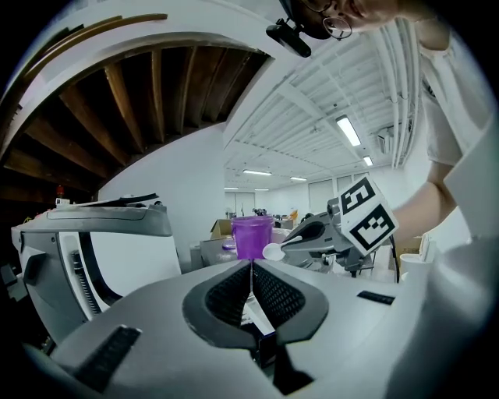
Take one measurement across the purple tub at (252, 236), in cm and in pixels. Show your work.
True size: about 13.3 cm
Edges: (233, 238), (271, 235)
Size in the image = sqrt((271 - 233)^2 + (238 - 235)^2) = 38 px
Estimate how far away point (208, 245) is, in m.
0.630
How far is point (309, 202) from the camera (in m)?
5.183
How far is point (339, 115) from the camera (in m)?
1.340
